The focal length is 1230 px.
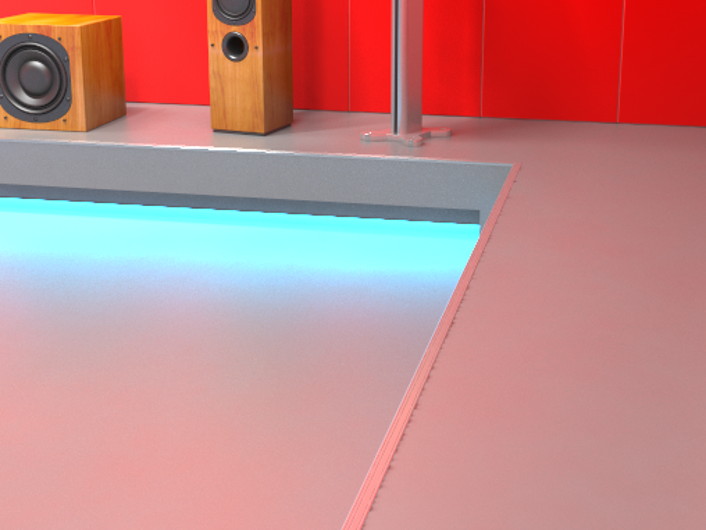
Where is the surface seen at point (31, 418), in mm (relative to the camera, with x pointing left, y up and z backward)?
(659, -313, -2577)

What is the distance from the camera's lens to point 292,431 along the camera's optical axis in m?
2.50

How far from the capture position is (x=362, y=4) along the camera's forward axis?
4509 millimetres

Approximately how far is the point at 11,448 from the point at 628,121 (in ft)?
8.94

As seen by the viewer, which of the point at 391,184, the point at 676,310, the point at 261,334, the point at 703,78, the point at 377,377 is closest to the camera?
the point at 676,310

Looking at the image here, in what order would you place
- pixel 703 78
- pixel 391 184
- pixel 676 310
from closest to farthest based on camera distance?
pixel 676 310, pixel 391 184, pixel 703 78

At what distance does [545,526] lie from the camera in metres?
1.62

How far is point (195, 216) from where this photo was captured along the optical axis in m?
4.14

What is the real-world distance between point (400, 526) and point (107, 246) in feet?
7.70

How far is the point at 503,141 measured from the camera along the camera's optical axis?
410 cm

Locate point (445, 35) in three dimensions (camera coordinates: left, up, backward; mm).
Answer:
(-338, 839, -4475)

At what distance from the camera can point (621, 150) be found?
3.95 meters

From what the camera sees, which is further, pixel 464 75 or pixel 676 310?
pixel 464 75

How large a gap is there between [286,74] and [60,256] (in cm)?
107

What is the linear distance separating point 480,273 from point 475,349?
1.54ft

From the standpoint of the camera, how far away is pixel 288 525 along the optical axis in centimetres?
214

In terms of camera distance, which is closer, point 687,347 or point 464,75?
point 687,347

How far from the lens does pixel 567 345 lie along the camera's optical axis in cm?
225

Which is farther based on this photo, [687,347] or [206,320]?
[206,320]

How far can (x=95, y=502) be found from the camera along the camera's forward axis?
87.5 inches

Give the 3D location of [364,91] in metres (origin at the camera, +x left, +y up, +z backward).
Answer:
(-0.05, 0.65, -4.60)

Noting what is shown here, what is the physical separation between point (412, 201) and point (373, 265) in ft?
1.14

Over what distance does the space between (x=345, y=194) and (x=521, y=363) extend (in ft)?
5.92
